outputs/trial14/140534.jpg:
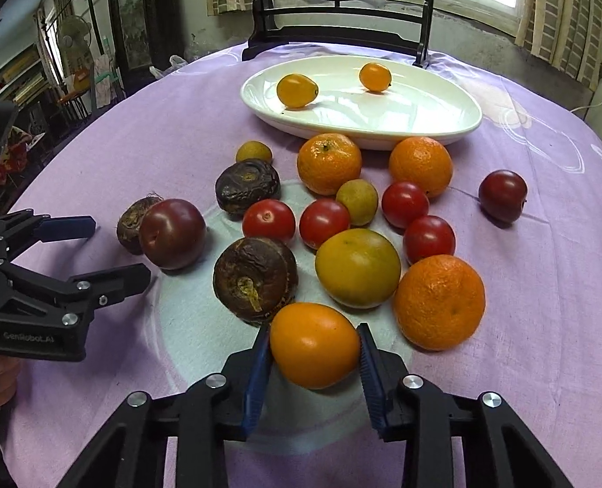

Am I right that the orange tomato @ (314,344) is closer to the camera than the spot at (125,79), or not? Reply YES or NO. YES
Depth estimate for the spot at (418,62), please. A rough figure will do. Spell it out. Thirty-four centimetres
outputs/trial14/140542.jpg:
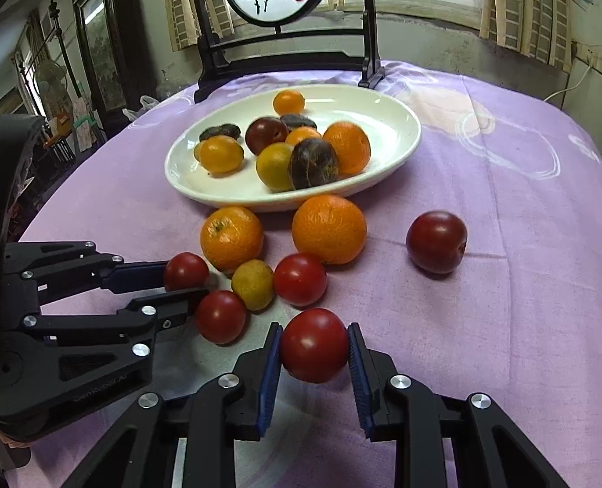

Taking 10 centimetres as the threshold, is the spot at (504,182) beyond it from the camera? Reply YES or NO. YES
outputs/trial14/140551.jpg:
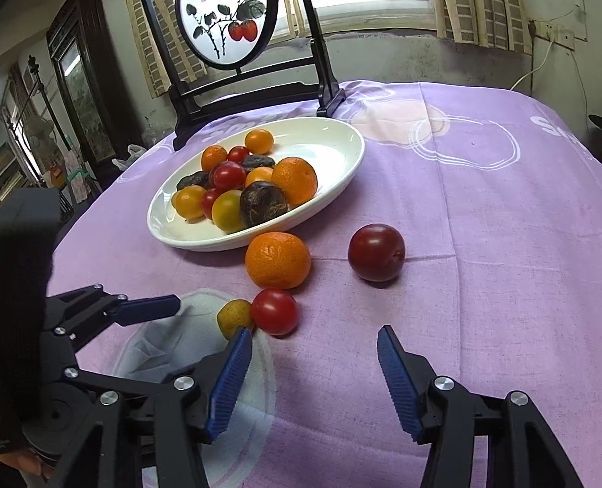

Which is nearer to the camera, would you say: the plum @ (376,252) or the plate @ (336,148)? The plum
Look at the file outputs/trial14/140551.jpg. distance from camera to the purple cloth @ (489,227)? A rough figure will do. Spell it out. Eighteen centimetres
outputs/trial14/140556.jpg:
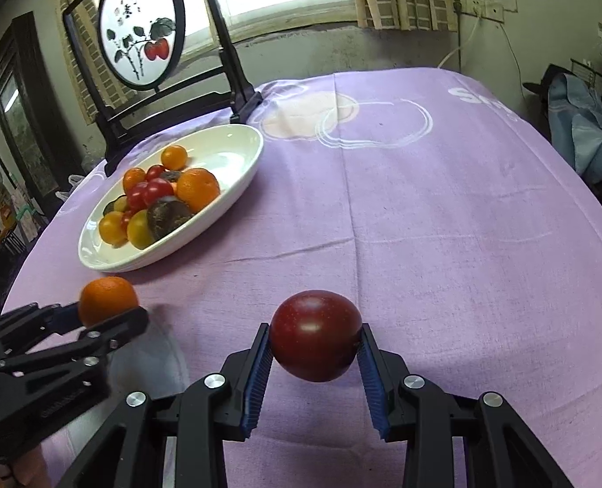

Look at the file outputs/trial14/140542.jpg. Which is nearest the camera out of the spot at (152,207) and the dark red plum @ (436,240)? The dark red plum @ (436,240)
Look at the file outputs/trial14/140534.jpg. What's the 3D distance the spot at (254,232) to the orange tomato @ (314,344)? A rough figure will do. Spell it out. Seven centimetres
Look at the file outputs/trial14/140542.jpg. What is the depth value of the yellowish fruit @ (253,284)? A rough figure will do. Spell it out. Fifteen centimetres
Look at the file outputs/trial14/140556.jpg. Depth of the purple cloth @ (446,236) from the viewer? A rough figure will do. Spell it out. Seventeen centimetres
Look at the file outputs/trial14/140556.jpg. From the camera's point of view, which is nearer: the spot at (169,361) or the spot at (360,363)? The spot at (360,363)
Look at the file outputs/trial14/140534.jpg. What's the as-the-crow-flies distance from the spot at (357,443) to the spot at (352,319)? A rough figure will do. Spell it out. Six centimetres
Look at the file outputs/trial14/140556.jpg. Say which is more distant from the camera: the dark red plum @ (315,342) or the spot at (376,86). The spot at (376,86)
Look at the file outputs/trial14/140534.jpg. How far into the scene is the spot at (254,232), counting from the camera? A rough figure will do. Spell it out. Fourteen centimetres
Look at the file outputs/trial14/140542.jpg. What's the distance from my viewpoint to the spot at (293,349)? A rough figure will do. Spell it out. Ten centimetres
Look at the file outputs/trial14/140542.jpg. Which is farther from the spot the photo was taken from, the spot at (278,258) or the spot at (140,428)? The spot at (278,258)
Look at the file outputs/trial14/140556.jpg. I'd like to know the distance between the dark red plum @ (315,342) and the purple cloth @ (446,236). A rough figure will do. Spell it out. Thirteen centimetres
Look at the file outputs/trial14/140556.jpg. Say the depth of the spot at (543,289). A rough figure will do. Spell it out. Twelve centimetres
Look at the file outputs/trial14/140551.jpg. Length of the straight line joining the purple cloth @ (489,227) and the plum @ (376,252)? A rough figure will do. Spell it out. Eleven centimetres
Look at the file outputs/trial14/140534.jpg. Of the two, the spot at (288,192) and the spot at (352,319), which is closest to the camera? The spot at (352,319)
